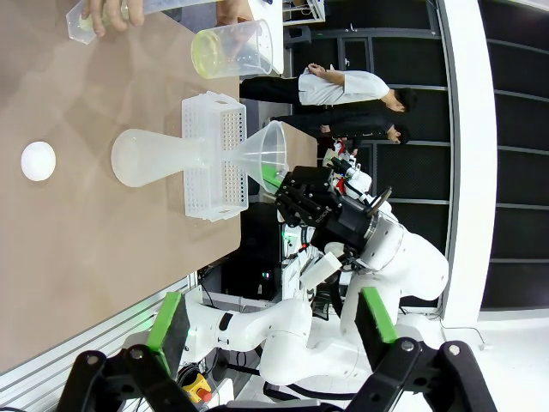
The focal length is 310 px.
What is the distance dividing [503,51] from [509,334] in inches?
183.85

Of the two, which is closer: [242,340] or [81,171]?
[81,171]

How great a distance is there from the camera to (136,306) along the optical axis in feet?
2.34

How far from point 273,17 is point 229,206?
3.186ft

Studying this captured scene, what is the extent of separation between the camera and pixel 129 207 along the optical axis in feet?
1.72

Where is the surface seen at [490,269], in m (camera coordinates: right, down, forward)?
(3.631, 0.964, 4.238)

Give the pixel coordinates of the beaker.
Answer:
(233, 48)

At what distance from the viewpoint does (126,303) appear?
1.679 feet

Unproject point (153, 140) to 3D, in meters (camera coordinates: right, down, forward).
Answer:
(-0.237, -0.142, 0.575)

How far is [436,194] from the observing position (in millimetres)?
4635

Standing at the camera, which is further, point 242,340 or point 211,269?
point 211,269

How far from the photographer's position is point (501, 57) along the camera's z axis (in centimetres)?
366.0

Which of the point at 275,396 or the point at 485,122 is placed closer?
the point at 275,396

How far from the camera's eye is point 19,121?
294 millimetres

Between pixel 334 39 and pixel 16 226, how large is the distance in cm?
565.8

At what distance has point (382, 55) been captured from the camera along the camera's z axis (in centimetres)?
462.6

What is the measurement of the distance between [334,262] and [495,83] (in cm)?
534.2

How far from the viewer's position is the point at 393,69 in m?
4.60
